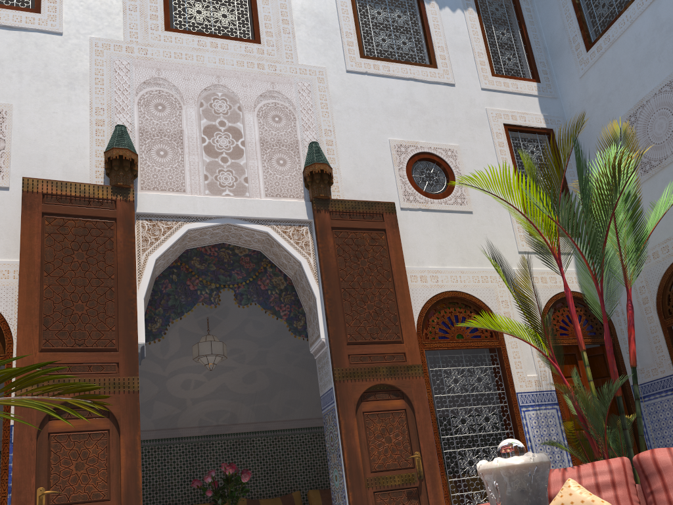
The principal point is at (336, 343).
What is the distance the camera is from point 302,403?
5740 millimetres

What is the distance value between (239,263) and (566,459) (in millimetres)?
2485

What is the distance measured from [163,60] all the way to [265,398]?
10.1 feet

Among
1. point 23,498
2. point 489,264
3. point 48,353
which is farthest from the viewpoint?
point 489,264

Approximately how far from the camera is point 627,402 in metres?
4.07

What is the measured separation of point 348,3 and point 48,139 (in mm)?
2475

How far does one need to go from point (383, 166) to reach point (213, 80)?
1.27m

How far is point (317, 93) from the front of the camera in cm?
404

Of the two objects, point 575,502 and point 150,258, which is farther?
point 150,258

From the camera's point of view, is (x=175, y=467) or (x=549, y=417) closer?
(x=549, y=417)

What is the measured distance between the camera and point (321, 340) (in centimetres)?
348

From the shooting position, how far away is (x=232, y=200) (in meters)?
3.57

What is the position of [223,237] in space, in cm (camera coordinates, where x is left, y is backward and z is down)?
(72, -369, -68)

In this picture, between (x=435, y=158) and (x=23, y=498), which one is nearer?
(x=23, y=498)

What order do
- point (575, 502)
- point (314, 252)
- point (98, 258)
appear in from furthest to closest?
point (314, 252)
point (98, 258)
point (575, 502)

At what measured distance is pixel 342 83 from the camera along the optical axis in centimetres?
414

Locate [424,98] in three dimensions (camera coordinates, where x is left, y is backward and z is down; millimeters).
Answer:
(-666, -4335, -1845)

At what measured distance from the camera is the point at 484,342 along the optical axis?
3.83m

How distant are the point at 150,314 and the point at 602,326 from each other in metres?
3.15

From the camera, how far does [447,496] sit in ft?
11.2

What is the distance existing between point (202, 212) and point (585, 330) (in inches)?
110

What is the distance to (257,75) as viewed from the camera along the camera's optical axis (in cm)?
393

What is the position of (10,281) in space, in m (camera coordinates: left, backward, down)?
(1.72, -3.05, -0.33)
